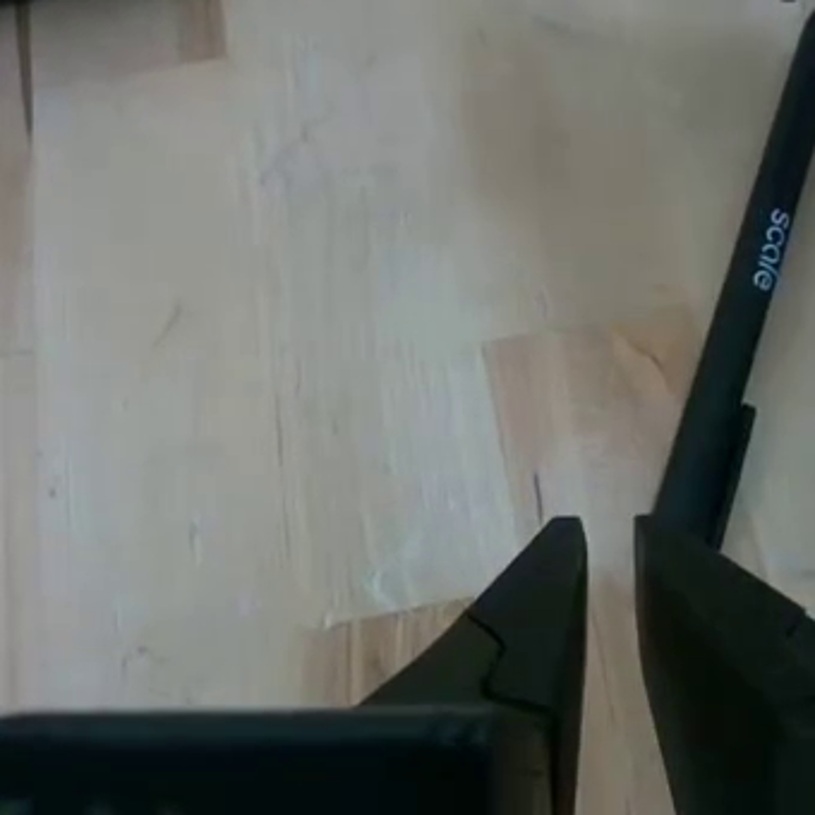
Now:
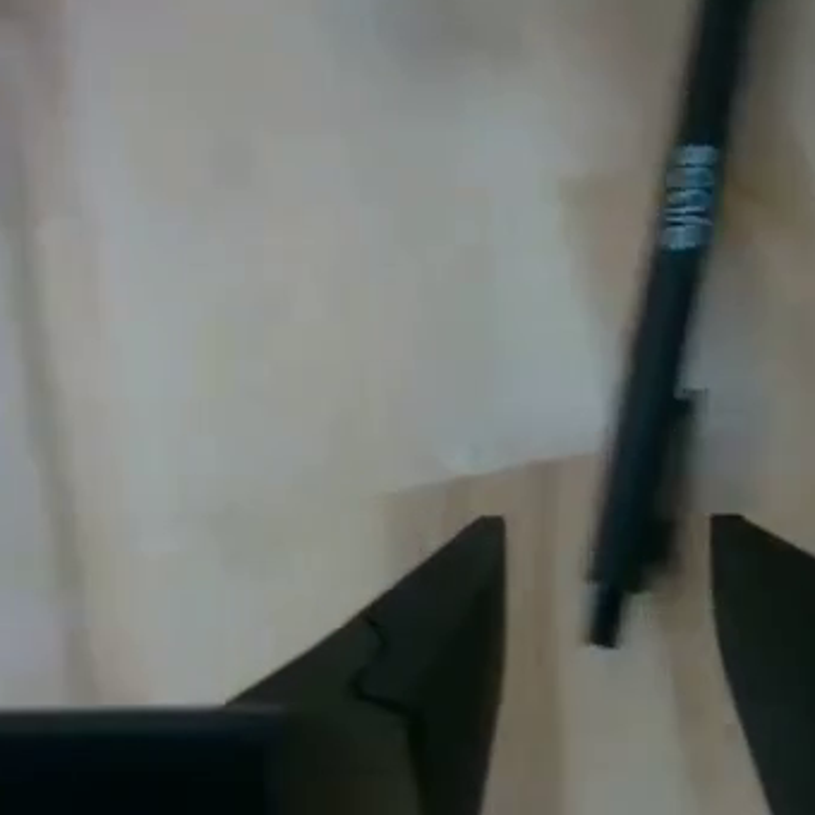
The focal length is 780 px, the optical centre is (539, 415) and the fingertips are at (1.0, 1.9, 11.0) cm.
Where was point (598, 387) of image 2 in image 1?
[514, 530]
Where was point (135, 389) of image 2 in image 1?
[66, 523]
